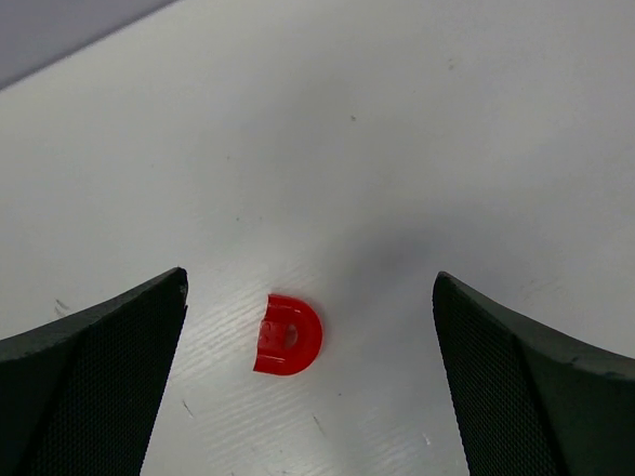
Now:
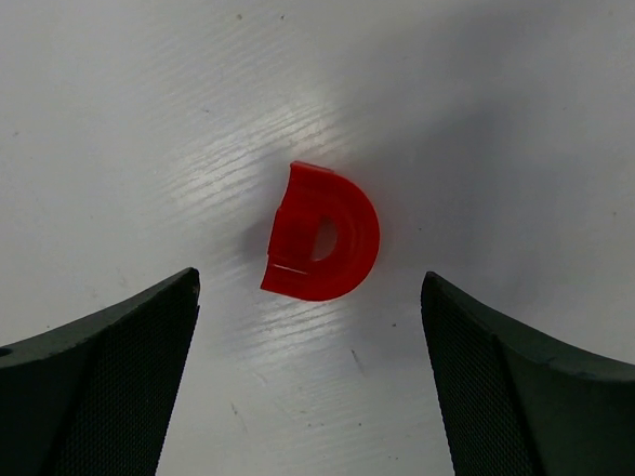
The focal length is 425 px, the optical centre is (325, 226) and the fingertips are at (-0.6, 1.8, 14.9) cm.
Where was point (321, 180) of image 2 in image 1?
[286, 302]
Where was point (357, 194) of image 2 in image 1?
[309, 310]
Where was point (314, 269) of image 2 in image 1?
[285, 355]
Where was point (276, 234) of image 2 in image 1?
[261, 335]
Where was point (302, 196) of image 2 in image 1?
[276, 312]
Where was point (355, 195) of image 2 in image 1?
[308, 311]
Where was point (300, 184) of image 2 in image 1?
[274, 306]
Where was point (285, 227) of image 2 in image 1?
[266, 331]
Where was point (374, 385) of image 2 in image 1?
[332, 443]
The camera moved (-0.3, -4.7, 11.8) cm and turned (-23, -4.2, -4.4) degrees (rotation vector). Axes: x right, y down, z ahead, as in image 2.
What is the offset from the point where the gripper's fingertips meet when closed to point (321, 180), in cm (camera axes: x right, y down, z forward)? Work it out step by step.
In image 1: (286, 302)
Lens distortion: small
With the camera's turn undone = (286, 302) rotated by (23, 4.2, 4.4) degrees = (318, 127)
Disparity in y = 127 - 180 = -53 px
Pixels from centre = 127 - 226 = -99 px
Depth = (focal length * move down - pixels from centre * move ahead) / disparity = (425 * (-4.7) - (-99) * 11.8) / (-53) = (-1997.5 - (-1168.2)) / (-53) = -829.3 / (-53) = 15.6 cm
Right of the camera = (x - centre x) * depth / focal length = (321 - 325) * 15.6 / 425 = -0.1 cm
Down from the camera = (y - centre y) * depth / focal length = (180 - 226) * 15.6 / 425 = -1.7 cm
From the fingertips = (right, down, depth) - fingertips = (-0.1, -1.7, 15.6) - (-0.6, 1.8, 14.9) = (0.5, -3.5, 0.7) cm
Between the fingers? no
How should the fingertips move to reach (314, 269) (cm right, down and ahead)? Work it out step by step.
In image 1: (285, 355)
Lens distortion: small
With the camera's turn undone = (285, 355) rotated by (23, 4.2, 4.4) degrees = (315, 178)
Disparity in y = 178 - 269 = -91 px
Pixels from centre = 178 - 226 = -48 px
Depth = (focal length * move down - pixels from centre * move ahead) / disparity = (425 * (-4.7) - (-48) * 11.8) / (-91) = (-1997.5 - (-566.4)) / (-91) = -1431.1 / (-91) = 15.7 cm
Right of the camera = (x - centre x) * depth / focal length = (314 - 325) * 15.7 / 425 = -0.4 cm
Down from the camera = (y - centre y) * depth / focal length = (269 - 226) * 15.7 / 425 = 1.6 cm
From the fingertips = (right, down, depth) - fingertips = (-0.4, 1.6, 15.7) - (-0.6, 1.8, 14.9) = (0.2, -0.2, 0.8) cm
Between the fingers? maybe
